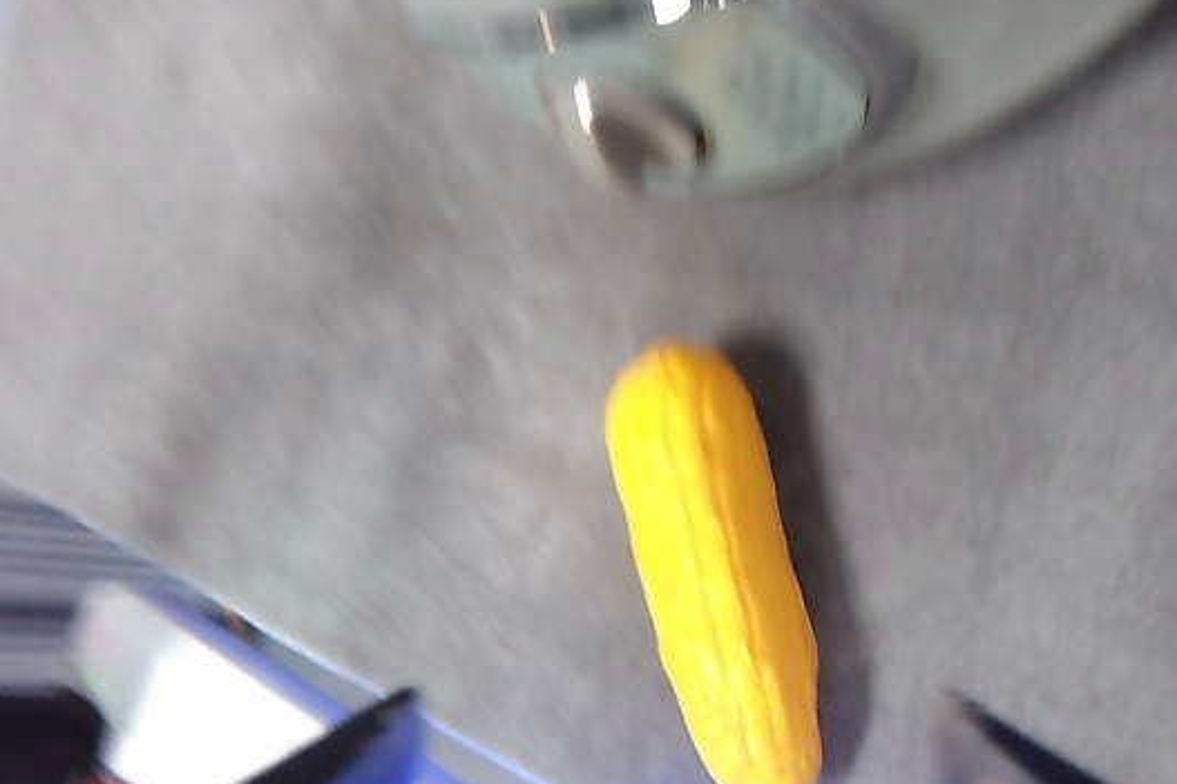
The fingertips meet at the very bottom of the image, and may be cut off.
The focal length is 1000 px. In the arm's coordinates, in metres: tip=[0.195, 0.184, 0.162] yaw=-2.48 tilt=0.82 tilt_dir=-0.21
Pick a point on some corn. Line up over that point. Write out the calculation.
Corn: pixel (713, 575)
Where the gripper would land: (702, 761)
Error right in the picture ≈ -0.076 m
Error up in the picture ≈ 0.047 m
Picture right, in the arm's axes = (cos(yaw), sin(yaw)) = (cos(-2.48), sin(-2.48)) = (-0.789, -0.614)
Picture up, in the arm's axes = (-sin(yaw), cos(yaw)) = (0.614, -0.789)
Move = error right × picture right + error up × picture up = -0.076 × (-0.789, -0.614) + 0.047 × (0.614, -0.789) = (0.089, 0.010) m
New position = tip + move = (0.195, 0.184) + (0.089, 0.010) = (0.284, 0.194) m
Distance to move = √(0.089² + 0.010²) = 0.090 m
Lined up already (within 0.02 m)? 0.090 ≥ 0.02, so no
